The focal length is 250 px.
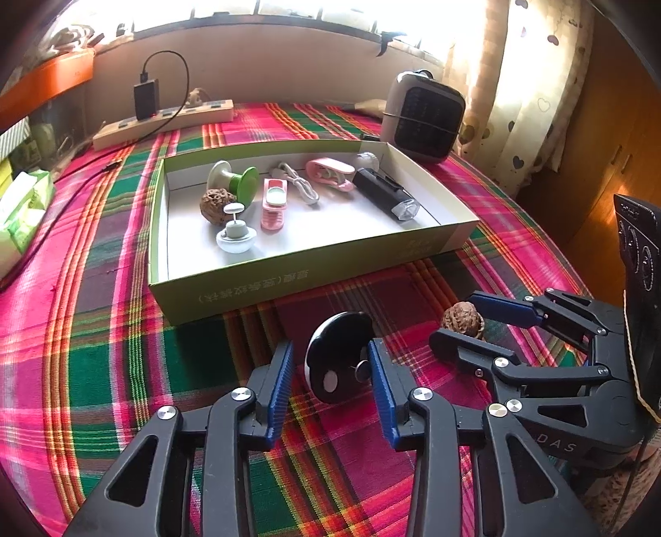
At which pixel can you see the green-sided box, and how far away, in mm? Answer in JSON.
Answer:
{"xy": [289, 281], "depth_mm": 136}

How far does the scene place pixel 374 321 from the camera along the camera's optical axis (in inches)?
5.95

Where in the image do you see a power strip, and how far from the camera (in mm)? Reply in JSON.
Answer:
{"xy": [162, 117], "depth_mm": 274}

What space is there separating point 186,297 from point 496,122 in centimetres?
94.5

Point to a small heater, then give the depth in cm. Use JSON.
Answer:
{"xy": [426, 116], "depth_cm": 28.1}

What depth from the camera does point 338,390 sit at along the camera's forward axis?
0.355 ft

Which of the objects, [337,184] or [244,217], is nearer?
[244,217]

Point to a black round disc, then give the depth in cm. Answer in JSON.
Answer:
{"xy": [337, 357], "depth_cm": 10.5}

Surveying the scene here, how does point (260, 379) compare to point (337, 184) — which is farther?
point (337, 184)

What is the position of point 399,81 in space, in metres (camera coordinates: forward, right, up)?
(0.256, 0.093, 0.270)

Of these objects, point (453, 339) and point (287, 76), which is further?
point (287, 76)

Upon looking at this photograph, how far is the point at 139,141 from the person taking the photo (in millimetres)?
263

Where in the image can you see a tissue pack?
(21, 207)

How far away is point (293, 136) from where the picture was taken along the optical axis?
0.313m

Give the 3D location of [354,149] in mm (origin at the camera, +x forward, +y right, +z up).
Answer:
(251, 26, 144)

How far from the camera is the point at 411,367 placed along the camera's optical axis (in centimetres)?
13.5

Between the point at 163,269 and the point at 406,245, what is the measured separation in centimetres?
15.4

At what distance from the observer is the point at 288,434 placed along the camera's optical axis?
0.102 meters

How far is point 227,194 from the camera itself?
161 mm

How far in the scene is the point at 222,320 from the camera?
5.15 inches

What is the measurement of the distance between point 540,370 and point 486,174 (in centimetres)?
95.2

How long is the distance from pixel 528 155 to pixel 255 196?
958mm
